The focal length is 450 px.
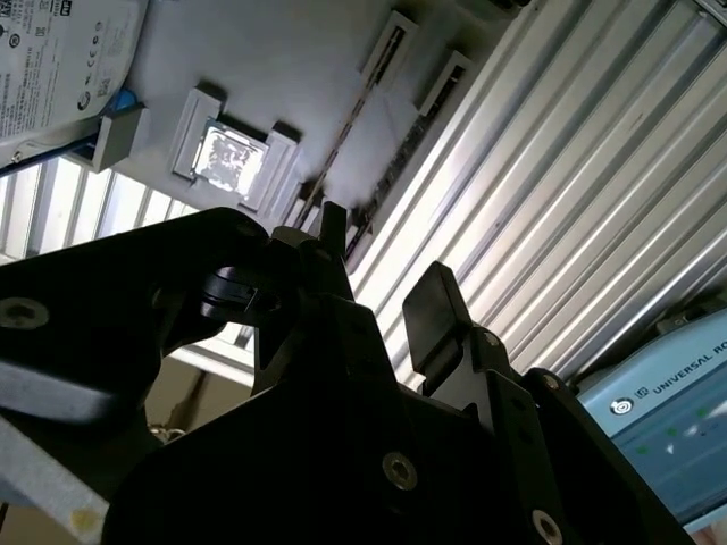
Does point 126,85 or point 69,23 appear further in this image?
point 126,85

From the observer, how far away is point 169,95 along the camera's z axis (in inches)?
10.05

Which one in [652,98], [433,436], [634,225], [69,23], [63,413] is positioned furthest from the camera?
[634,225]

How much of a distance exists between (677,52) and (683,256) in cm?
14.1

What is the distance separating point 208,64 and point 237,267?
0.633ft

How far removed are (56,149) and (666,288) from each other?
0.401 metres

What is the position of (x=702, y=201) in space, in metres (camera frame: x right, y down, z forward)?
(0.228, -0.047, 0.298)

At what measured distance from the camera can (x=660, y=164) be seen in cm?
28.5

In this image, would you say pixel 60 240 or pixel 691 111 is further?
pixel 60 240

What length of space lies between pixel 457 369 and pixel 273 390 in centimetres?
5.3

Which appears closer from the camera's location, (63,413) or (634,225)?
(63,413)

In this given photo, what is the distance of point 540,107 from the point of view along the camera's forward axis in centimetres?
26.7

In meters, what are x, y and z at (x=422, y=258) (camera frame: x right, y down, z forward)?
(0.042, -0.009, 0.318)

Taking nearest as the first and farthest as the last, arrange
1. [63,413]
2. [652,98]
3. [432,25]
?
1. [63,413]
2. [432,25]
3. [652,98]

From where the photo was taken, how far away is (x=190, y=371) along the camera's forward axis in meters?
0.403

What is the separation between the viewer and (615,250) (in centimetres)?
31.7

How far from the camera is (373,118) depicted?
0.263 m

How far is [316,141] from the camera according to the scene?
270 millimetres

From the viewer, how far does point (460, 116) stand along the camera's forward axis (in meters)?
0.270

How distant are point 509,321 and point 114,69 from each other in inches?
11.96

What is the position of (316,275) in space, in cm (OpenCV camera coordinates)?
(-1.1, 0.1, 10.7)

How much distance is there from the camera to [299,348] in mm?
95
